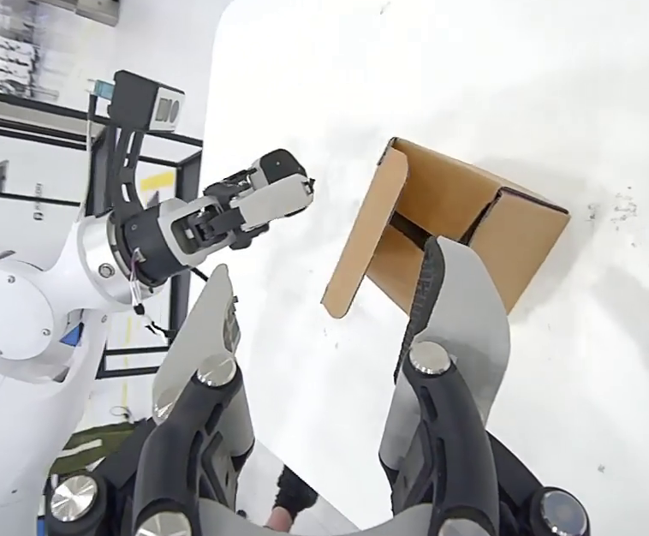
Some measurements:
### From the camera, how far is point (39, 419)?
approx. 12.5 in

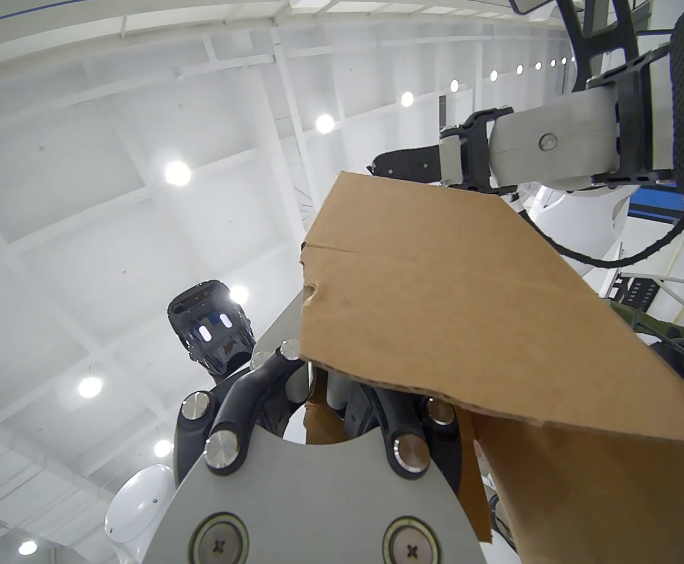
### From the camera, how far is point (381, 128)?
approx. 145.6 in

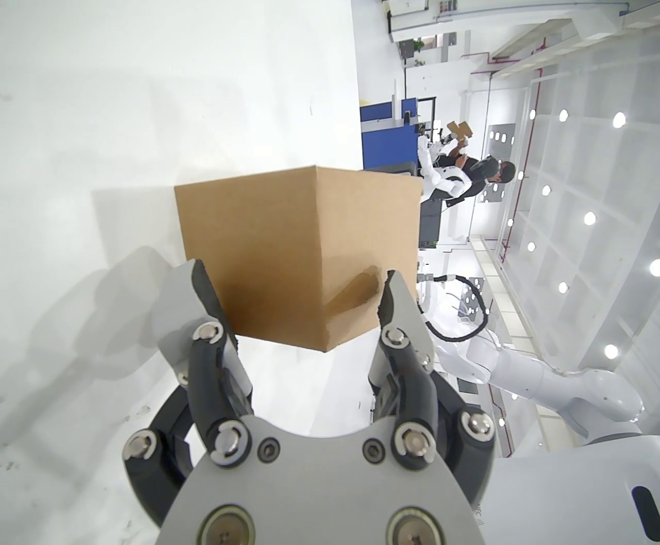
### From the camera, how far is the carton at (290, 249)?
approx. 4.1 in

